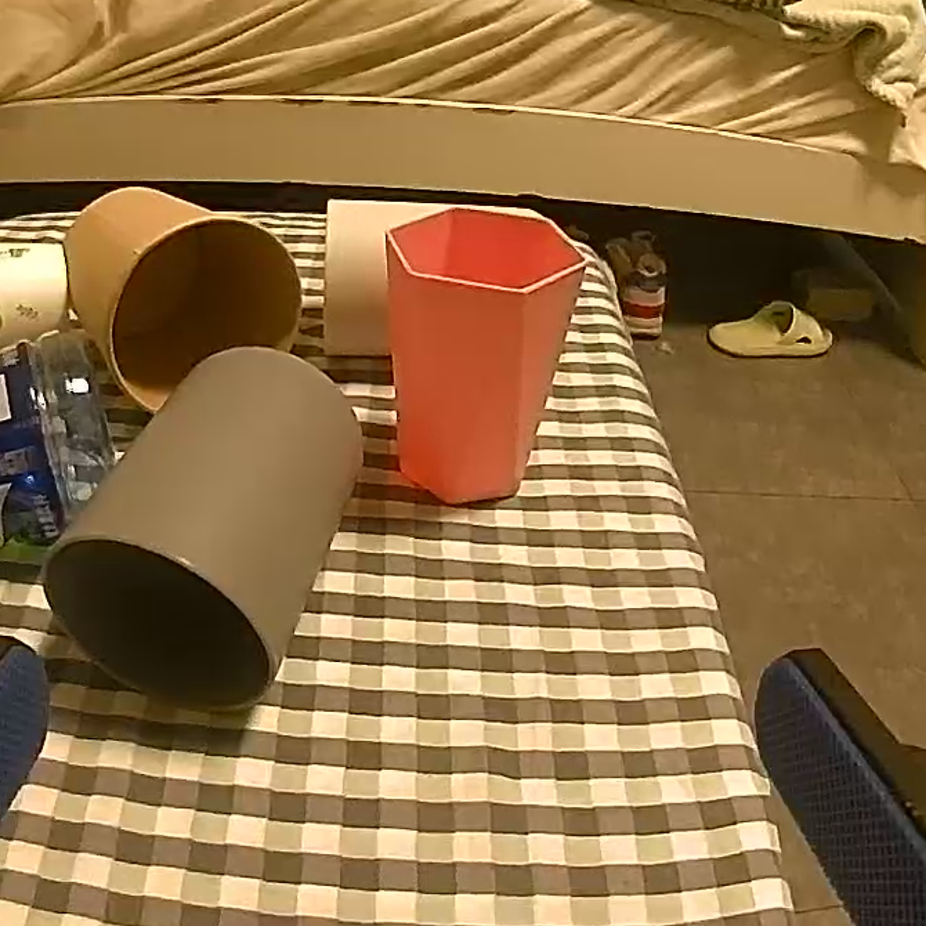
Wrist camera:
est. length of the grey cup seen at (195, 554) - 11.6 centimeters.
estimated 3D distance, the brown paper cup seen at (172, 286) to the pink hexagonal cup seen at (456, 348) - 18.3 centimeters.
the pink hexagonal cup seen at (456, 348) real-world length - 10.6 centimeters.
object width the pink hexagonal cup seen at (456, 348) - 5.7 centimeters.
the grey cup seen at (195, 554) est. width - 6.6 centimeters.
